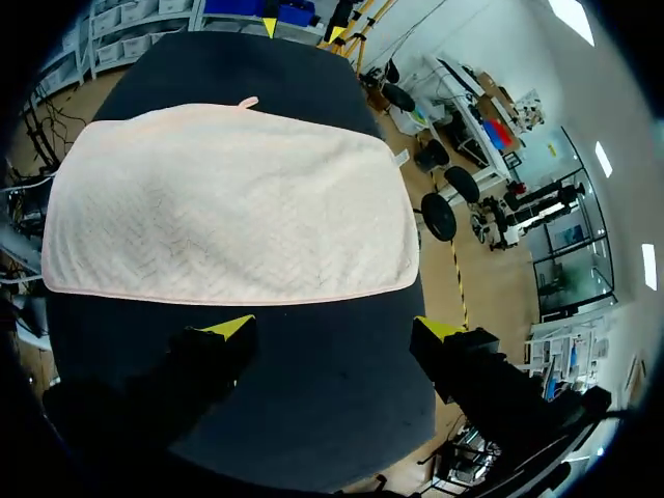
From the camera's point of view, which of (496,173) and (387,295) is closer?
(387,295)

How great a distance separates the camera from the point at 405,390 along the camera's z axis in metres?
0.32

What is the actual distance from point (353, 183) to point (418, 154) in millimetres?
1758

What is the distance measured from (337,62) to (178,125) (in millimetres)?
551

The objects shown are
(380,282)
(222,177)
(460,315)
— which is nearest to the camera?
(222,177)

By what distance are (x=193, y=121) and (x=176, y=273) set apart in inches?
10.16

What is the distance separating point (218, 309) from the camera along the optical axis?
231mm

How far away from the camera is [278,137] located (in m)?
0.34

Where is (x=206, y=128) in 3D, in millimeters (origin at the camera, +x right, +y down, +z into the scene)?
(-220, -201, 280)

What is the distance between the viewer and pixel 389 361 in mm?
319

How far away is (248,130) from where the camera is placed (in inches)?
12.35

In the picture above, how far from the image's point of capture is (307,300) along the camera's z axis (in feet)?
0.94

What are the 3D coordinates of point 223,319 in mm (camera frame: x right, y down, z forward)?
(-139, 88, 232)

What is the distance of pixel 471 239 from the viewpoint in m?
1.97

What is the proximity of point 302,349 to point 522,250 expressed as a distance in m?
4.28

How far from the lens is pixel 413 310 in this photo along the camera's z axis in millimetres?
372

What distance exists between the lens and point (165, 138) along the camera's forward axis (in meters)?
0.24

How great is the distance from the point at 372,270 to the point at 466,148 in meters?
2.98

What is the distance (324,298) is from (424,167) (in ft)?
6.16

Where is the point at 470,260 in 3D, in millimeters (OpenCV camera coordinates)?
(1296, 134, 1844)

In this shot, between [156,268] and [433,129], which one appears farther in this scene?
[433,129]

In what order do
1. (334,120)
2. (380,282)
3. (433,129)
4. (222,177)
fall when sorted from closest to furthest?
(222,177), (380,282), (334,120), (433,129)

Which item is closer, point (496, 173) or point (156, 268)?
point (156, 268)
